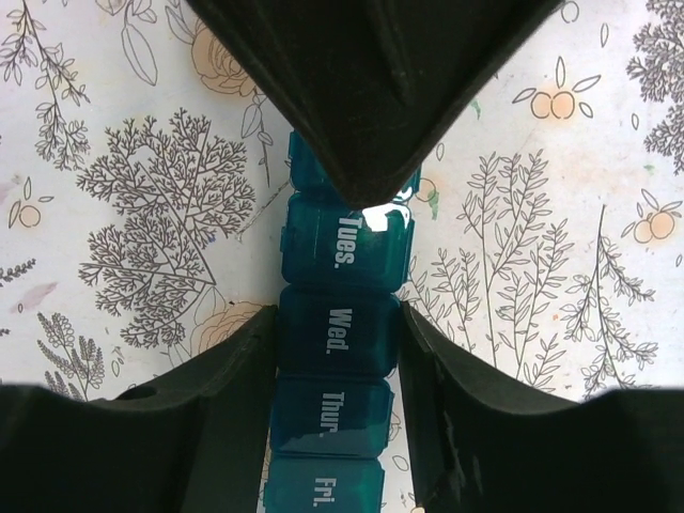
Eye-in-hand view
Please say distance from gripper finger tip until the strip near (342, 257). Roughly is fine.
I'd put it at 3 centimetres.
